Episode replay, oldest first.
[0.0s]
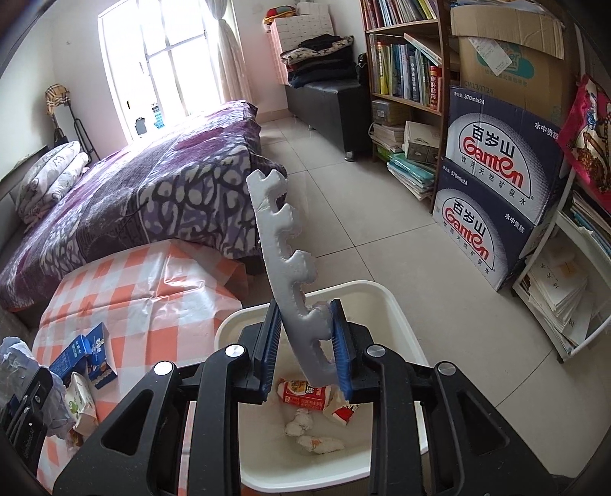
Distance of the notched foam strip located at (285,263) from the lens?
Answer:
4.4in.
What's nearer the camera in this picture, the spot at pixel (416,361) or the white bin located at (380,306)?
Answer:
The spot at pixel (416,361).
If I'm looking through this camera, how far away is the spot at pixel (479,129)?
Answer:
16.3in.
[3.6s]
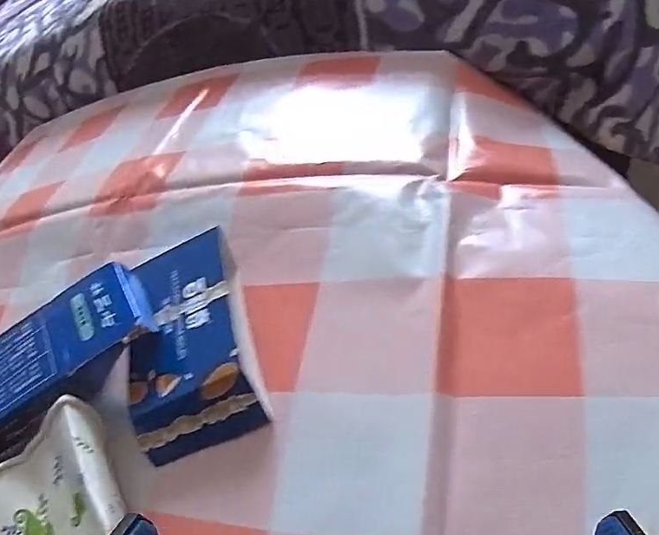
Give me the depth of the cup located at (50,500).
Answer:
7.1in.
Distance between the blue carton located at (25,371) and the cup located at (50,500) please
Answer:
2.3in.
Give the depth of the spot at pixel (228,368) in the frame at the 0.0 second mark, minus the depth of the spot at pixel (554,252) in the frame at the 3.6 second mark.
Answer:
-6.1in.
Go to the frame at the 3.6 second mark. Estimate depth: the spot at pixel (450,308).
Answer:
8.4in.
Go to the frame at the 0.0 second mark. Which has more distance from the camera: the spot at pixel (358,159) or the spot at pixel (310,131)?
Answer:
The spot at pixel (310,131).
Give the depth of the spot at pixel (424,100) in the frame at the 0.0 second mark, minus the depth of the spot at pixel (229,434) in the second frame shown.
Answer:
15.8in.
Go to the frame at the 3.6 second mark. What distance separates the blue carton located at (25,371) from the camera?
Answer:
8.1in.
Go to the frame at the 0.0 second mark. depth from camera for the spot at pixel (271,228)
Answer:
4.8in.
